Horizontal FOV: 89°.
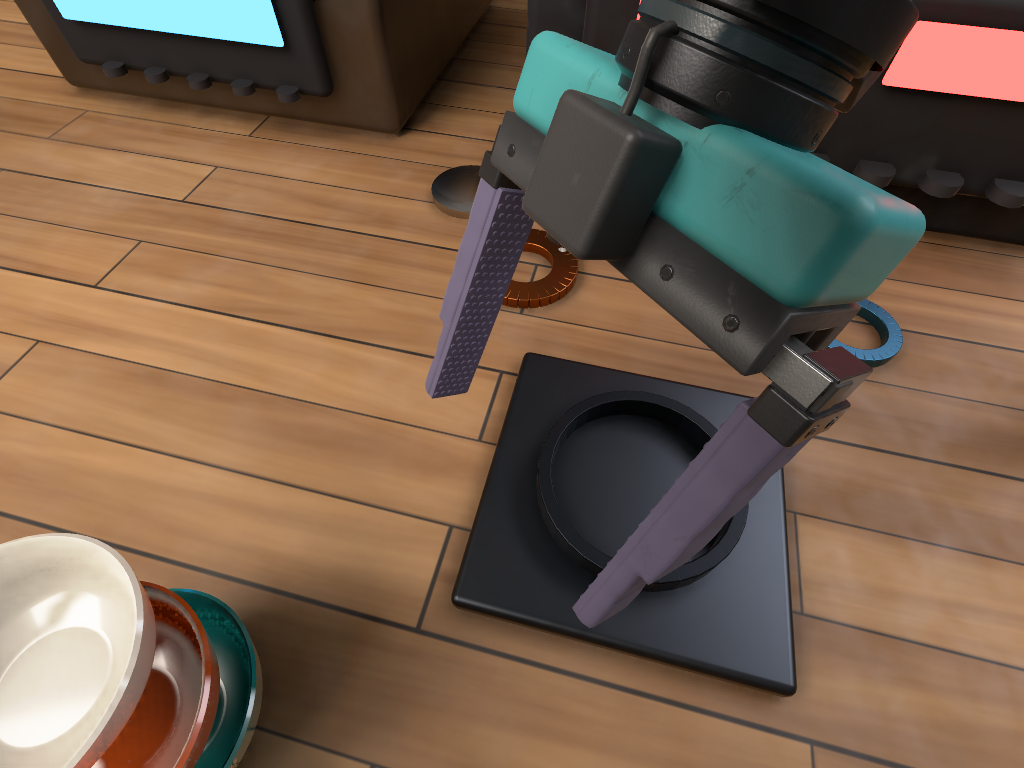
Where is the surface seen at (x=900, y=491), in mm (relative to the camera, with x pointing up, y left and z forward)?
(-68, -247, 330)

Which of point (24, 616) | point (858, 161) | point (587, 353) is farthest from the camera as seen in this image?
point (858, 161)

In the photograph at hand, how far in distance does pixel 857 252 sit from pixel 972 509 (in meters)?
0.315

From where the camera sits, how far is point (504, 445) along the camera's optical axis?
1.081 ft

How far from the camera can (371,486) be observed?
327 millimetres

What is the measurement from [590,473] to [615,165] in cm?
22.0

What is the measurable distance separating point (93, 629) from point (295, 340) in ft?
0.784

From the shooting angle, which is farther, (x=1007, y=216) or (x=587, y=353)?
(x=1007, y=216)

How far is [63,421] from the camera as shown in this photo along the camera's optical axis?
352mm

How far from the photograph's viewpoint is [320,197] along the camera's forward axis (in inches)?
19.69

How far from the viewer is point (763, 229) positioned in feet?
0.406

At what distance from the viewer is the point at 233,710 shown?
24.9 cm

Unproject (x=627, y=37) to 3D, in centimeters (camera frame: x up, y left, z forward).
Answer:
(9.5, -3.2, 14.2)

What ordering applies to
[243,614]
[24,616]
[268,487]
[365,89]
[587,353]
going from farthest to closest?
[365,89]
[587,353]
[268,487]
[243,614]
[24,616]

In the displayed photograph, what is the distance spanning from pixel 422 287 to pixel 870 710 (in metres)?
0.392

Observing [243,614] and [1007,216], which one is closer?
[243,614]

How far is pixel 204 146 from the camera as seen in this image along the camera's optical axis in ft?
1.802

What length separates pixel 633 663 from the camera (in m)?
0.271

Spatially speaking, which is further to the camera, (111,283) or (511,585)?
(111,283)

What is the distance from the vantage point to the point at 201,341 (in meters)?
0.394

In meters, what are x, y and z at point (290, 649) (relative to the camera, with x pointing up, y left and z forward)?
(-0.140, 0.117, 0.273)

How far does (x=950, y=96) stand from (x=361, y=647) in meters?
0.535
